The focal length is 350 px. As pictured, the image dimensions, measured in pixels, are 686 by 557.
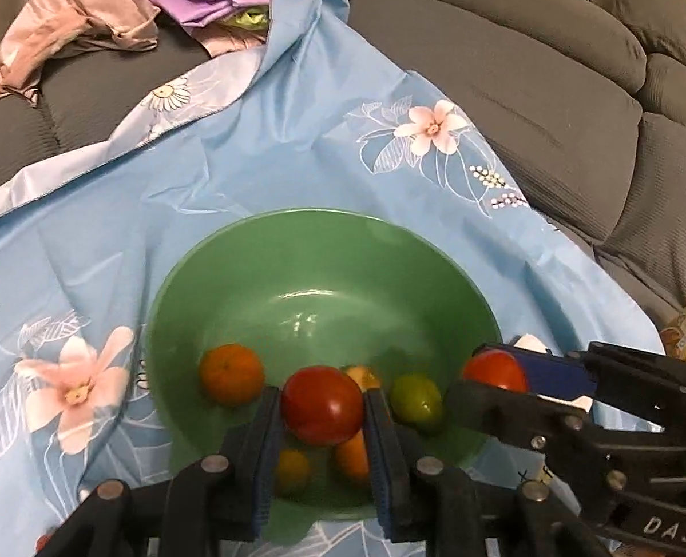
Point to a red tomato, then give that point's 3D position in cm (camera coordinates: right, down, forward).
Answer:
[323, 406], at (-0.6, 4.0, 10.5)

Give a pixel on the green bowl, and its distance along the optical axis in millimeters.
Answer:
(326, 257), 271 millimeters

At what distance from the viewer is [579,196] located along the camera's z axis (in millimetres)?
504

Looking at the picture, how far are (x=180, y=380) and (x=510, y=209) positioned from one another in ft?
1.419

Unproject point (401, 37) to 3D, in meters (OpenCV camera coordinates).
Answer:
(0.114, -0.455, 0.538)

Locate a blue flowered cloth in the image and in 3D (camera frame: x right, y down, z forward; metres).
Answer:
(40, 257), at (-0.318, -0.031, 0.268)

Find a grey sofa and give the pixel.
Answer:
(526, 40)

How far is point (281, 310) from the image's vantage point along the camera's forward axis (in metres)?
0.265

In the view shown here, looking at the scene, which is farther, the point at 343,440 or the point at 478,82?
the point at 478,82

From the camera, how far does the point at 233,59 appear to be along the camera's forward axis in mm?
432

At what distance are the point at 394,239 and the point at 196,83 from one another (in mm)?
372

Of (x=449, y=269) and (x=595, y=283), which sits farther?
(x=595, y=283)

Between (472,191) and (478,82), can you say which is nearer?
(472,191)

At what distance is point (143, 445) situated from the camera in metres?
0.180

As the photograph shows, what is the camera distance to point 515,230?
41.3 cm

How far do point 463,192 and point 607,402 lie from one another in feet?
1.273

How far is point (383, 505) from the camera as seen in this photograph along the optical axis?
0.231 feet

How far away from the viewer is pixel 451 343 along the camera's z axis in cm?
23.9

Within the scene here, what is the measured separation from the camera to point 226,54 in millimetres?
433

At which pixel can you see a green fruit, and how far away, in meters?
(416, 403), 0.209 meters

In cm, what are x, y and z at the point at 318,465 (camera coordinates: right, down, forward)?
(-1.4, 11.2, 18.9)

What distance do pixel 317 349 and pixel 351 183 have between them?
269mm
